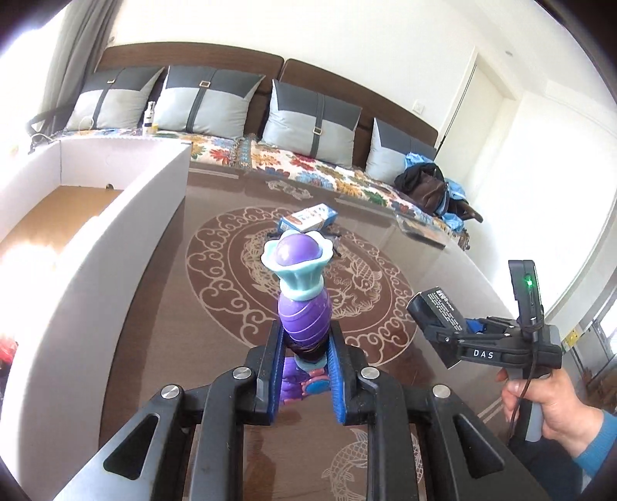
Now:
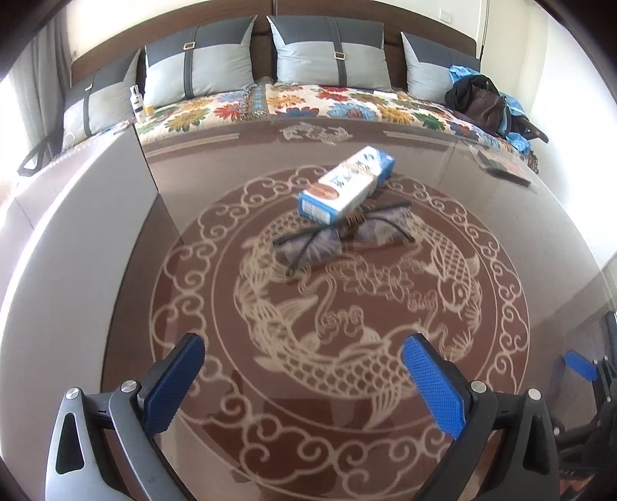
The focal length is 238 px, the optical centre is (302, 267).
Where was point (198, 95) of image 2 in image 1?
[196, 132]
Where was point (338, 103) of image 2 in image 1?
[305, 171]
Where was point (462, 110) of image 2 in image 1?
[408, 192]
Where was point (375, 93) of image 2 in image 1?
[336, 169]
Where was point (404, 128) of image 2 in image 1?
[352, 199]
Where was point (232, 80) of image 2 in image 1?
[226, 129]
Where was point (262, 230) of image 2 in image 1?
[256, 232]
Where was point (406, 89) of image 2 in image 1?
[363, 169]
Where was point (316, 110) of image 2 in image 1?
[288, 173]
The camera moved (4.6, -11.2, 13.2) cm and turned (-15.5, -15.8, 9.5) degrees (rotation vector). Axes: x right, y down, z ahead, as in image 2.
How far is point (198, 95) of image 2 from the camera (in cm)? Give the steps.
Match in image 1: (196, 132)
Lens distortion: too large to triangulate
Depth ≈ 77.2 cm
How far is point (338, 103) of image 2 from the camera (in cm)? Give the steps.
Match in image 1: (305, 171)
Lens distortion: too large to triangulate
Depth ≈ 65.1 cm
